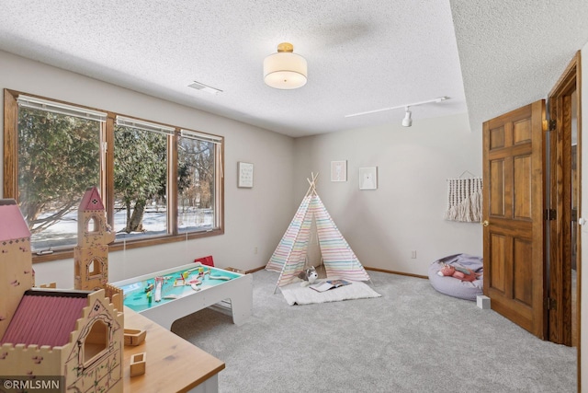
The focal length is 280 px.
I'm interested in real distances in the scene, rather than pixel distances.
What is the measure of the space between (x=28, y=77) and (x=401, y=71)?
3212mm

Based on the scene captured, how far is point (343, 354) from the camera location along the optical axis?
87.0 inches

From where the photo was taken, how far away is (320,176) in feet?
17.2

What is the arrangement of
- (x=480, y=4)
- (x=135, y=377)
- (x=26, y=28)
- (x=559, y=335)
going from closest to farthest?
(x=135, y=377) → (x=480, y=4) → (x=26, y=28) → (x=559, y=335)

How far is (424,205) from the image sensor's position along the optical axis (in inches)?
166

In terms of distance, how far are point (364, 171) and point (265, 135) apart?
1.76m

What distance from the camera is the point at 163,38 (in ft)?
6.74

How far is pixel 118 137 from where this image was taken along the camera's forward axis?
118 inches

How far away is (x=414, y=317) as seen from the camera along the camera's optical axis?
284 centimetres

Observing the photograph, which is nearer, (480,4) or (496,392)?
(480,4)

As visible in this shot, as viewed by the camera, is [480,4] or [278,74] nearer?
[480,4]

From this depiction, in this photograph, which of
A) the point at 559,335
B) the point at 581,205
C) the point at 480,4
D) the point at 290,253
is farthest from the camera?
the point at 290,253

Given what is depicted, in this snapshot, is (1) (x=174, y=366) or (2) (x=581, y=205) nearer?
(1) (x=174, y=366)

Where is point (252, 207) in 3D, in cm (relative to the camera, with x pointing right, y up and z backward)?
(-67, -18, -455)

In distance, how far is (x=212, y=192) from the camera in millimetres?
4027

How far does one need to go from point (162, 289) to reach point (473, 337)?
275 cm

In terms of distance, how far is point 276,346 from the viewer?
91.8 inches

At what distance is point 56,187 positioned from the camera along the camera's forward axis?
2592 millimetres

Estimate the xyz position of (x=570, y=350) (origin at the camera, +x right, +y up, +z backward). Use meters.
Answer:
(2.14, -1.19, -2.21)

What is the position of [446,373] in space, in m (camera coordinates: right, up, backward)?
(1.05, -1.22, -1.97)

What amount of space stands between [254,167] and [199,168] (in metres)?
0.95

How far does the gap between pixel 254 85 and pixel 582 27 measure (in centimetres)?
237

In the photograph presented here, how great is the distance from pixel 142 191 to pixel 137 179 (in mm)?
158
